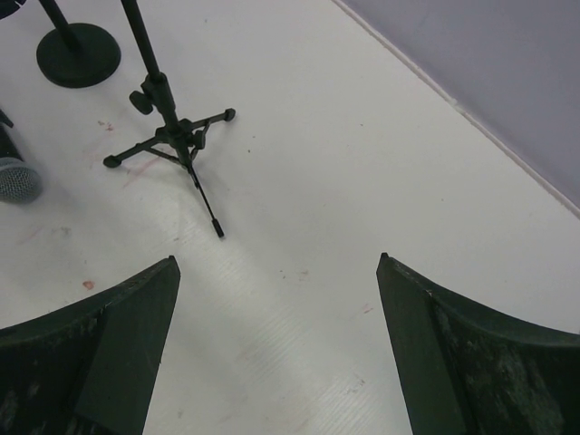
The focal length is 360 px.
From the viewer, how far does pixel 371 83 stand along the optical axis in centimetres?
54.0

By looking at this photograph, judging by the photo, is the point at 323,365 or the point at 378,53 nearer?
the point at 323,365

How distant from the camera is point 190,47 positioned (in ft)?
1.755

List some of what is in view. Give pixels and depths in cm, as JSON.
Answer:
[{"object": "tripod stand", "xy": [172, 136], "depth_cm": 37.8}]

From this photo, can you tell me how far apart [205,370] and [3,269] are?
0.255 m

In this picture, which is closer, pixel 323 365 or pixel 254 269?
pixel 323 365

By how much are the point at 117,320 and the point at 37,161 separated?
17.92 inches

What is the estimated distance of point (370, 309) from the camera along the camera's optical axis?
0.415 m

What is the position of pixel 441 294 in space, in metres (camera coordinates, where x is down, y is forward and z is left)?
(0.021, 0.102, -0.043)

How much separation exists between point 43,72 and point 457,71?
1.939ft

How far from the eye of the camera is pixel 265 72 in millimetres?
530

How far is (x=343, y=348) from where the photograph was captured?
1.300ft

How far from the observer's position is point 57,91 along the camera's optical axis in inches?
19.15

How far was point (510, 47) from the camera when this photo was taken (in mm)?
447

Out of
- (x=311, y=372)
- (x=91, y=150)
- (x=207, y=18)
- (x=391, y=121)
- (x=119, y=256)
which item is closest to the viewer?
(x=311, y=372)

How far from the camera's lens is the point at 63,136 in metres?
0.462

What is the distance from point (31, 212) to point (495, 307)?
0.571m

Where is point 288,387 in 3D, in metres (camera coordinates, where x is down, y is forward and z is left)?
(0.179, 0.377, 0.004)
